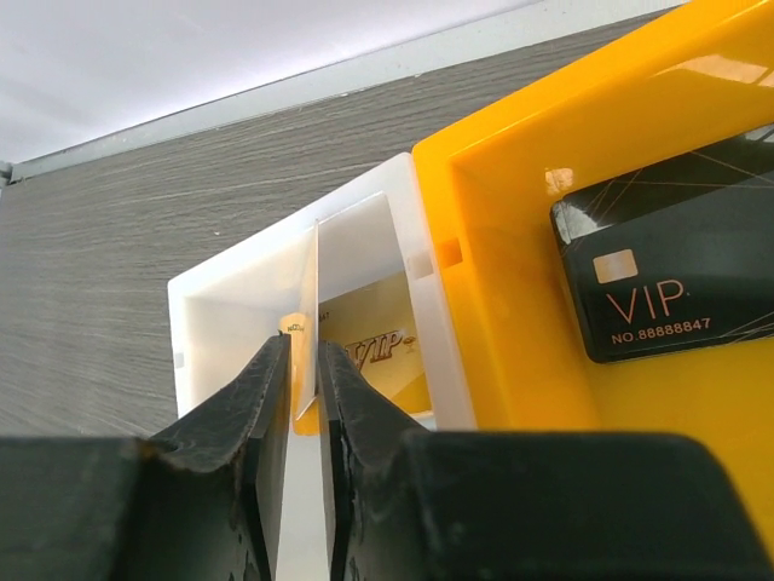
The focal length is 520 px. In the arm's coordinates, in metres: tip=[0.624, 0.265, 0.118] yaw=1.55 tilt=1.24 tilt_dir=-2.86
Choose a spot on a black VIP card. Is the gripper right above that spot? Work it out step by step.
Black VIP card: pixel (689, 266)
Spot straight below the gripper: (410, 368)
Error right in the picture ≈ 0.089 m
Error up in the picture ≈ 0.024 m
Picture right, in the arm's axes = (cos(yaw), sin(yaw)) = (cos(1.55), sin(1.55)) = (0.021, 1.000)
Picture up, in the arm's axes = (-sin(yaw), cos(yaw)) = (-1.000, 0.021)
Move = error right · picture right + error up · picture up = 0.089 · (0.021, 1.000) + 0.024 · (-1.000, 0.021) = (-0.022, 0.090) m
Goal = tip + move = (0.624, 0.265) + (-0.022, 0.090) = (0.602, 0.355) m
Distance to move = √((-0.022)² + 0.090²) = 0.093 m
Lined up (within 0.02 m)? 0.093 ≥ 0.02, so no
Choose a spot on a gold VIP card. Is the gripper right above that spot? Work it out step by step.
Gold VIP card: pixel (387, 357)
Spot straight below the gripper: (410, 368)
Error right in the picture ≈ -0.009 m
Error up in the picture ≈ 0.006 m
Picture right, in the arm's axes = (cos(yaw), sin(yaw)) = (cos(1.55), sin(1.55)) = (0.021, 1.000)
Picture up, in the arm's axes = (-sin(yaw), cos(yaw)) = (-1.000, 0.021)
Move = error right · picture right + error up · picture up = -0.009 · (0.021, 1.000) + 0.006 · (-1.000, 0.021) = (-0.006, -0.009) m
Goal = tip + move = (0.624, 0.265) + (-0.006, -0.009) = (0.618, 0.256) m
Distance to move = √((-0.006)² + (-0.009)²) = 0.011 m
Lined up (within 0.02 m)? 0.011 < 0.02, so yes
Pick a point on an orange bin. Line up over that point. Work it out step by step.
Orange bin: pixel (520, 242)
Spot straight below the gripper: (410, 368)
Error right in the picture ≈ 0.049 m
Error up in the picture ≈ 0.035 m
Picture right, in the arm's axes = (cos(yaw), sin(yaw)) = (cos(1.55), sin(1.55)) = (0.021, 1.000)
Picture up, in the arm's axes = (-sin(yaw), cos(yaw)) = (-1.000, 0.021)
Move = error right · picture right + error up · picture up = 0.049 · (0.021, 1.000) + 0.035 · (-1.000, 0.021) = (-0.034, 0.050) m
Goal = tip + move = (0.624, 0.265) + (-0.034, 0.050) = (0.590, 0.315) m
Distance to move = √((-0.034)² + 0.050²) = 0.060 m
Lined up to begin with (within 0.02 m)? 0.060 ≥ 0.02, so no
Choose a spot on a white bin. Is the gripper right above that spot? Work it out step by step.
White bin: pixel (206, 303)
Spot straight below the gripper: (410, 368)
Error right in the picture ≈ -0.071 m
Error up in the picture ≈ 0.029 m
Picture right, in the arm's axes = (cos(yaw), sin(yaw)) = (cos(1.55), sin(1.55)) = (0.021, 1.000)
Picture up, in the arm's axes = (-sin(yaw), cos(yaw)) = (-1.000, 0.021)
Move = error right · picture right + error up · picture up = -0.071 · (0.021, 1.000) + 0.029 · (-1.000, 0.021) = (-0.030, -0.070) m
Goal = tip + move = (0.624, 0.265) + (-0.030, -0.070) = (0.594, 0.195) m
Distance to move = √((-0.030)² + (-0.070)²) = 0.076 m
Lined up (within 0.02 m)? 0.076 ≥ 0.02, so no
